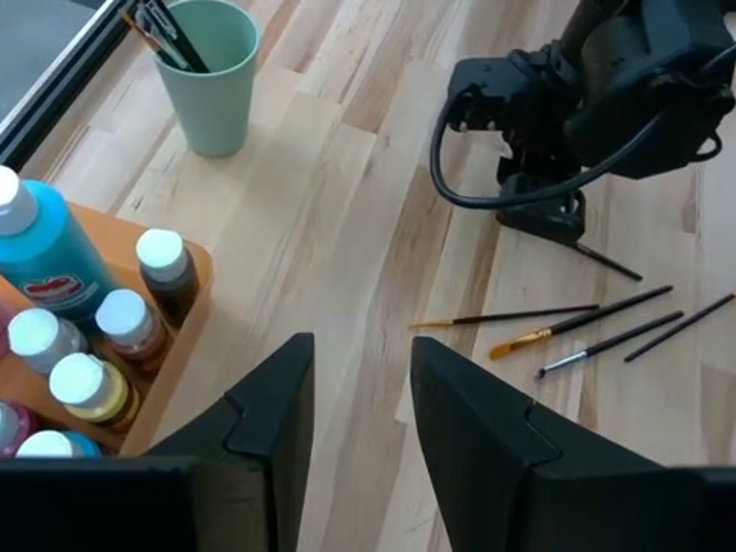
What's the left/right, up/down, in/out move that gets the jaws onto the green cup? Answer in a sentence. The TCP reaches the green cup after a tool-frame translation of 93 mm to the left, 60 mm up and 297 mm forward.
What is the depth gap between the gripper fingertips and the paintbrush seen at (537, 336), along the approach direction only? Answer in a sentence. Looking down the gripper's axis, the fingertips are behind the paintbrush seen at (537, 336) by 259 mm.
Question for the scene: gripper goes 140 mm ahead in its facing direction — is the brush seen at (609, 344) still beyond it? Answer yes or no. Yes.
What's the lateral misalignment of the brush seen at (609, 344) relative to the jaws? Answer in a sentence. Seen from the wrist camera, the brush seen at (609, 344) is offset from the fingertips by 223 mm to the right.
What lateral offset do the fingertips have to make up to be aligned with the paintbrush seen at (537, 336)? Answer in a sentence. The lateral shift required before the jaws line up with the paintbrush seen at (537, 336) is 162 mm to the right.
